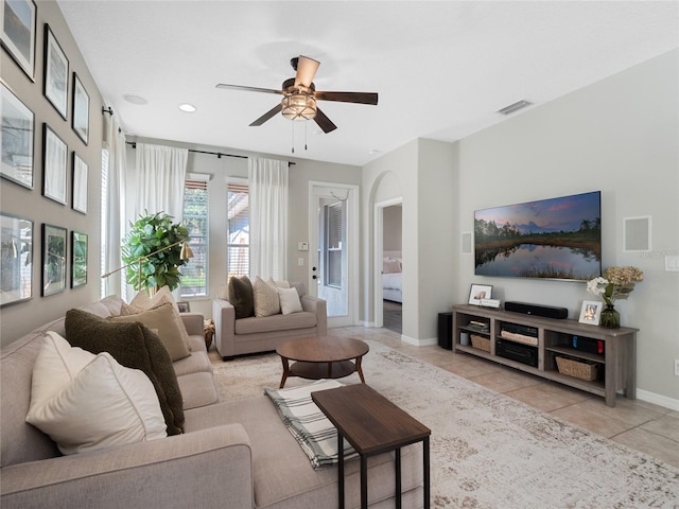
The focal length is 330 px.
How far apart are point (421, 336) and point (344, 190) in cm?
277

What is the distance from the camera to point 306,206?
540cm

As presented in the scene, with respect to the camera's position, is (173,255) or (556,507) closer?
(556,507)

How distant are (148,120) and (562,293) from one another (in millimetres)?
4883

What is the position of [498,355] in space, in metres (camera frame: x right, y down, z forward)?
(1.72, 1.10, 3.61)

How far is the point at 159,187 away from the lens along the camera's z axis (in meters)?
4.44

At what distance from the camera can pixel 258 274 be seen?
494 cm

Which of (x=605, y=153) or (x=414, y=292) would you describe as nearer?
(x=605, y=153)

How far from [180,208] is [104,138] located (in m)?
1.44

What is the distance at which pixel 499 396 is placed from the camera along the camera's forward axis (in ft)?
9.39

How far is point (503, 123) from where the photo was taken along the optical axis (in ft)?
12.8

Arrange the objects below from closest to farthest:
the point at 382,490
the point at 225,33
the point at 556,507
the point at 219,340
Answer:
the point at 382,490
the point at 556,507
the point at 225,33
the point at 219,340

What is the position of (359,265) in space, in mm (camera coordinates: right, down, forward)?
(339, 192, 5758)

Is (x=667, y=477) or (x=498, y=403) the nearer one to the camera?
(x=667, y=477)

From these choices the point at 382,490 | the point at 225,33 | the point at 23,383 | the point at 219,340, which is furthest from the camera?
the point at 219,340

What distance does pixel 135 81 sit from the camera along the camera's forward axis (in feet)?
9.79

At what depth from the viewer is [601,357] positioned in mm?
2779

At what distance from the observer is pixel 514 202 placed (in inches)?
150

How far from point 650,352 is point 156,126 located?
5.46 m

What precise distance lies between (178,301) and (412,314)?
3.18 metres

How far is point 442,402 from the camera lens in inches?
107

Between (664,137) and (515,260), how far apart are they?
1605 mm

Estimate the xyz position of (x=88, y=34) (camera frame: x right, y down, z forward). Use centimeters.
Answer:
(-177, -156, 236)
